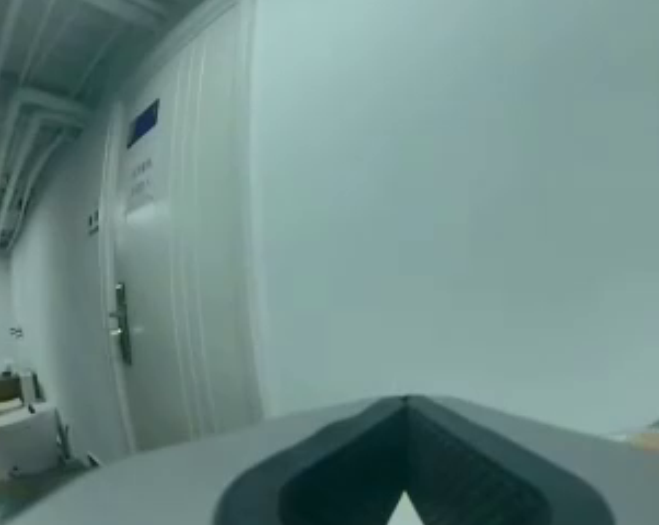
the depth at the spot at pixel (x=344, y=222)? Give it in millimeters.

571

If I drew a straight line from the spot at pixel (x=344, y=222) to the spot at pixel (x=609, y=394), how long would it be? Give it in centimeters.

49

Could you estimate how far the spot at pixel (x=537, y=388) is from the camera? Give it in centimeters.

39

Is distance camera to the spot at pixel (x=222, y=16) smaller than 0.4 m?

no

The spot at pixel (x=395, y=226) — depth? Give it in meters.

0.51

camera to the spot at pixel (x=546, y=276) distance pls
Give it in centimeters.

38

